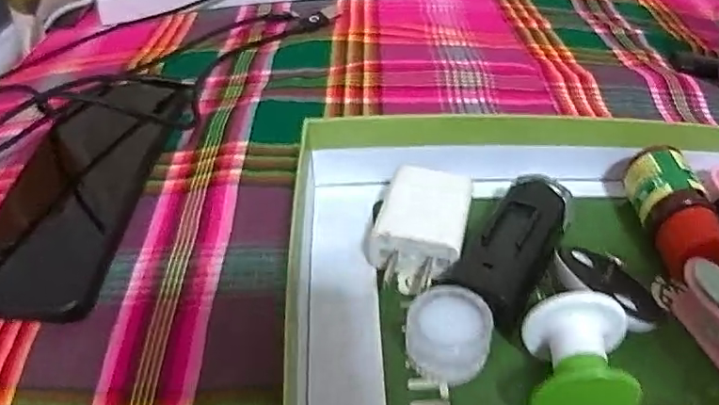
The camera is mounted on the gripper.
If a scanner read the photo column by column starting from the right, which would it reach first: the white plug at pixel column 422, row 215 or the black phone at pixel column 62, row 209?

the white plug

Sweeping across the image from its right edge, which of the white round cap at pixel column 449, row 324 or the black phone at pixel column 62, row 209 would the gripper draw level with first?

the white round cap

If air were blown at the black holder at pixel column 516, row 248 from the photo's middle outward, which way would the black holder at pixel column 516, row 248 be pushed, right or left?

right

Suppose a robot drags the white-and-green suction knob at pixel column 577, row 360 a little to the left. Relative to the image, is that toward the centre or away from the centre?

toward the centre

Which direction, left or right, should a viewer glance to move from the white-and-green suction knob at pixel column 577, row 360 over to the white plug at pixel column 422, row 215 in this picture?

left

